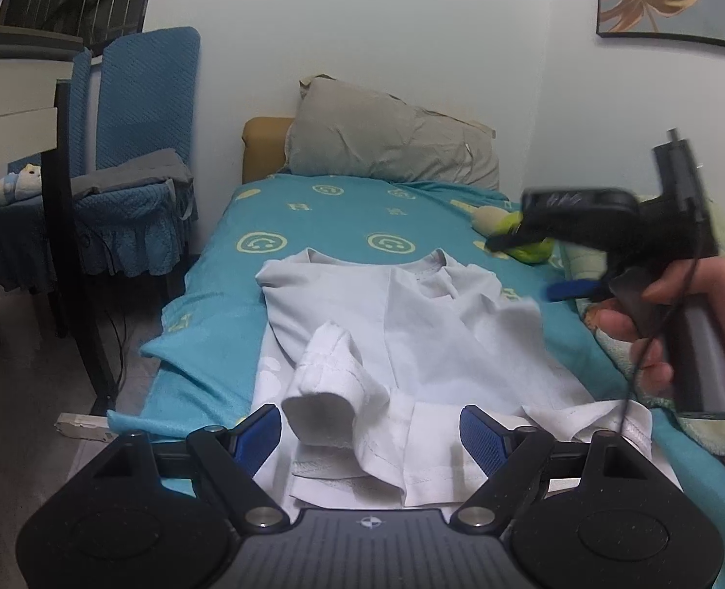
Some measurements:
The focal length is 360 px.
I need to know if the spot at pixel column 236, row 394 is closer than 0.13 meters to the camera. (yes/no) no
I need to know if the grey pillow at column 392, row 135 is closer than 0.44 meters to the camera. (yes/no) no
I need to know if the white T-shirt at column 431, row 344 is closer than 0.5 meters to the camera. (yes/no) yes
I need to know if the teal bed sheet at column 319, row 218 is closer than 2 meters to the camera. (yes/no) yes
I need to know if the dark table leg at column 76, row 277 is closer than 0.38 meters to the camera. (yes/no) no
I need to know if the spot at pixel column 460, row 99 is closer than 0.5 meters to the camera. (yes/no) no
